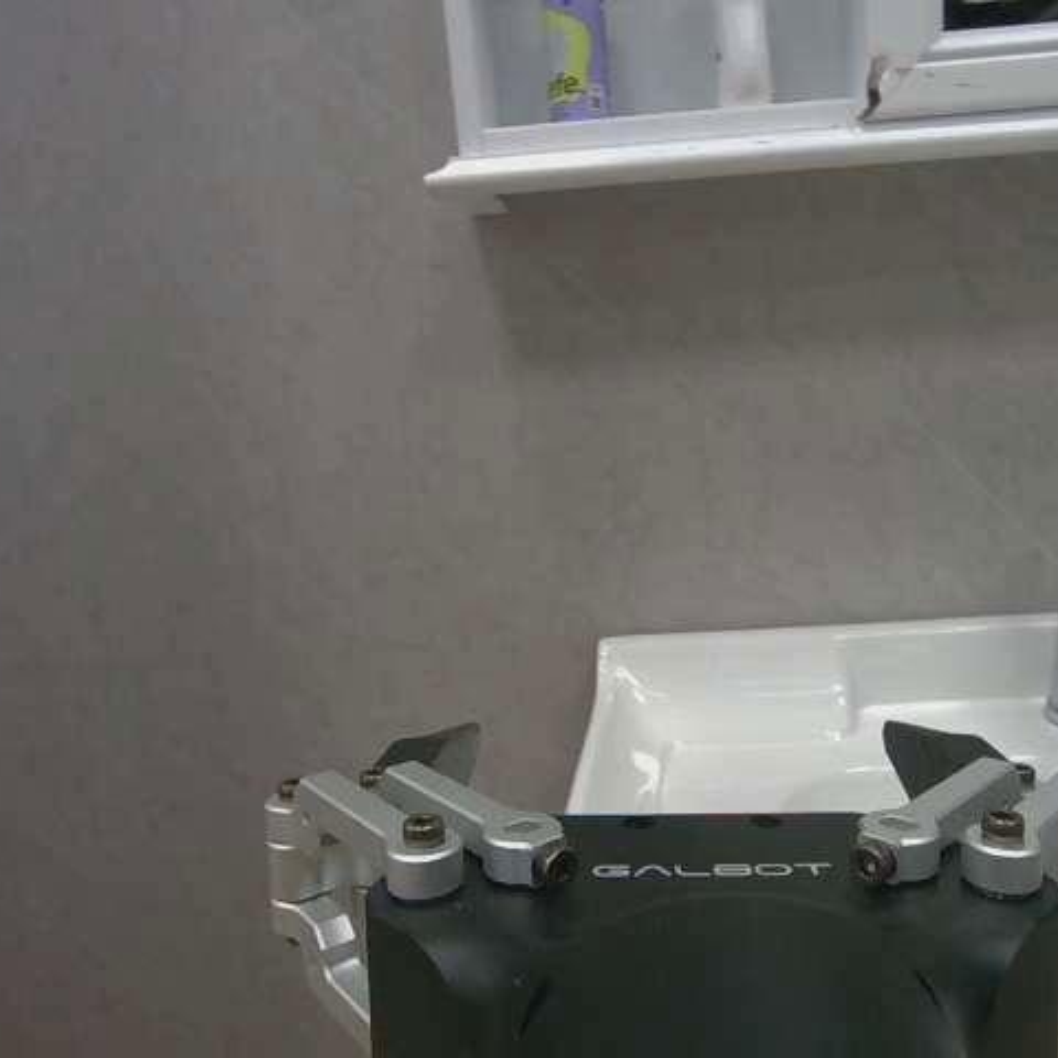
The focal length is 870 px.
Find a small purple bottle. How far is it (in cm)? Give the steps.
Location: (578, 89)
Endpoints: (551, 61), (606, 58)
Span in pixels = √((606 − 551)² + (61 − 58)²) = 55 px
Physical span ≈ 3.8 cm
Distance = focal length × physical span ÷ span in pixels = 870 × 3.8 ÷ 55 = 60.1 cm
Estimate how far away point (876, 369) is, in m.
0.700
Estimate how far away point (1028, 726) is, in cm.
69.2
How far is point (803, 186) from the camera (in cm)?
66.8
